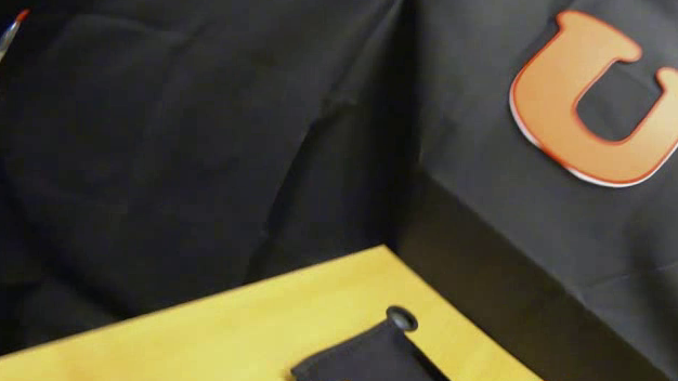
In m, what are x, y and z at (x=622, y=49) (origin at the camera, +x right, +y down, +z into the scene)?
(0.389, -0.280, 0.361)

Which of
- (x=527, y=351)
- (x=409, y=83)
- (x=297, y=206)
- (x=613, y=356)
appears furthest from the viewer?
(x=297, y=206)

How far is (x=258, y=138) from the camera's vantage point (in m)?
0.60

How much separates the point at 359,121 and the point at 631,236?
0.48 m

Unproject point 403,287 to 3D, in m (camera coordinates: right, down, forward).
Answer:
(0.104, 0.183, 0.549)

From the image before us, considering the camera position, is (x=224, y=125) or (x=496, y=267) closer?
(x=496, y=267)

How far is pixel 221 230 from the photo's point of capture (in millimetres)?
670

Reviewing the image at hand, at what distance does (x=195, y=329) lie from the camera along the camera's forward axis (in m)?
0.30

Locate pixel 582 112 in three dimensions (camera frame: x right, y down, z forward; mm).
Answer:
(327, -146, 395)

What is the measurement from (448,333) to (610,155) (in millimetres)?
399

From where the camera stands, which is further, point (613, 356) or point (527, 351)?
point (527, 351)

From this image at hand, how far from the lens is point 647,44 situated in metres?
0.34

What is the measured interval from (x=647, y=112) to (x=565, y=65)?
0.14 metres

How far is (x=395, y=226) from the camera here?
594 millimetres

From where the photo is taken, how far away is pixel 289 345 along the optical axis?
342 millimetres

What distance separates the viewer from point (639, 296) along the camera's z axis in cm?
31.6

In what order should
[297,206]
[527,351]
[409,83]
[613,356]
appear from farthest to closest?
[297,206]
[409,83]
[527,351]
[613,356]

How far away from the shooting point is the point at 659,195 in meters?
0.32

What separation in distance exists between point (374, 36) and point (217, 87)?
276mm

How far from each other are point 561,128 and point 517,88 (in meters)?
0.10

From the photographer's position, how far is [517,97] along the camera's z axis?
1.476ft

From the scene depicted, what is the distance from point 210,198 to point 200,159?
93mm

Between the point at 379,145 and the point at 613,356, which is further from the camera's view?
the point at 379,145
